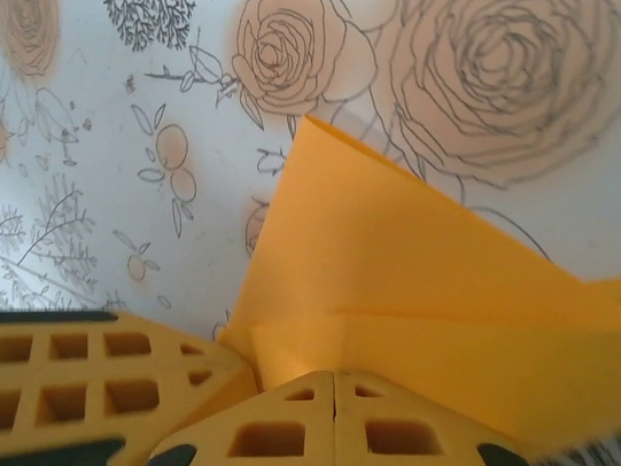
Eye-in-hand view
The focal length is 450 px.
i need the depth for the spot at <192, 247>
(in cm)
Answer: 12.0 centimetres
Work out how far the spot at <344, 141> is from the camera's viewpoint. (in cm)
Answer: 8.3 centimetres
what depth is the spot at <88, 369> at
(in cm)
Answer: 9.6 centimetres
